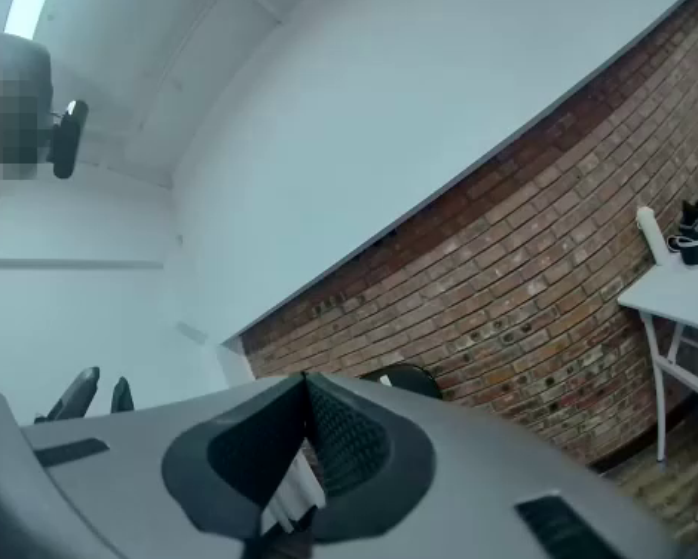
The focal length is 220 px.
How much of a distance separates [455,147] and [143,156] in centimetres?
226.1

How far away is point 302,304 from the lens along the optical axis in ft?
3.76

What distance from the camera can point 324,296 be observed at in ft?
3.55

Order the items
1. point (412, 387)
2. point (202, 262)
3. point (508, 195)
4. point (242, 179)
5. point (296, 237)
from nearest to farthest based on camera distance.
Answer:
point (508, 195), point (412, 387), point (296, 237), point (242, 179), point (202, 262)

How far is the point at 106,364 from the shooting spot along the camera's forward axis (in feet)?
2.40

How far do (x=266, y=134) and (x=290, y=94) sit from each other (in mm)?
255

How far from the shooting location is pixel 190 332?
1227 millimetres

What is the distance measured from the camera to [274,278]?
1.03m

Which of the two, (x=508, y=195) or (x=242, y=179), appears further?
(x=242, y=179)

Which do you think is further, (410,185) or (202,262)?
(202,262)

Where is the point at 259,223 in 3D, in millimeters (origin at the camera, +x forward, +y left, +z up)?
(1059, 456, 287)

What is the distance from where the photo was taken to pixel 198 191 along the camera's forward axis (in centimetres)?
134.2

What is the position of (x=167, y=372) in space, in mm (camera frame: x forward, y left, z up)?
(1000, 1037, -576)

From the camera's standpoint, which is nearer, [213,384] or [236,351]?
[213,384]

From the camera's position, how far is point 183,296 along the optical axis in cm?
130.6

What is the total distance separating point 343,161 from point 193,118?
4.908 feet

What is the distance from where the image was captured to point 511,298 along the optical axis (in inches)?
29.19

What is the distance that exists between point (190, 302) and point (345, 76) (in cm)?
166.1

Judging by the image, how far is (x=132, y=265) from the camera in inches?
42.34

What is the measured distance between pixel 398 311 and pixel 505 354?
0.44 metres

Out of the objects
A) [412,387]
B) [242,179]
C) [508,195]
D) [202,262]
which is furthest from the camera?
[202,262]

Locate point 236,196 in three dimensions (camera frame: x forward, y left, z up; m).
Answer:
(1.136, 0.642, 0.482)

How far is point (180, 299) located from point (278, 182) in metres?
1.08
